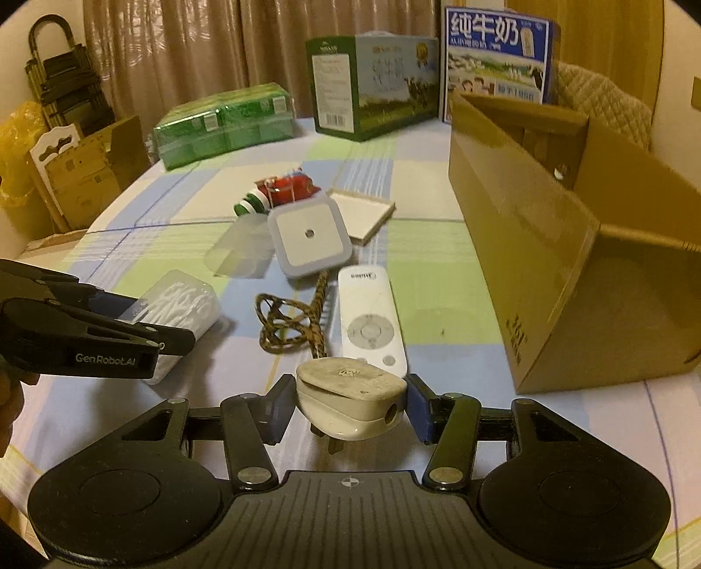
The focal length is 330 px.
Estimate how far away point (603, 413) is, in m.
0.172
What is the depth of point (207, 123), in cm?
49.4
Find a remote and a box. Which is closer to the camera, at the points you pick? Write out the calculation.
Remote: pixel (371, 335), depth ≈ 22.1 cm
Box: pixel (373, 83), depth ≈ 47.6 cm
Depths: 22.1 < 47.6
Closer: remote
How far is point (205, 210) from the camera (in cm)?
40.0
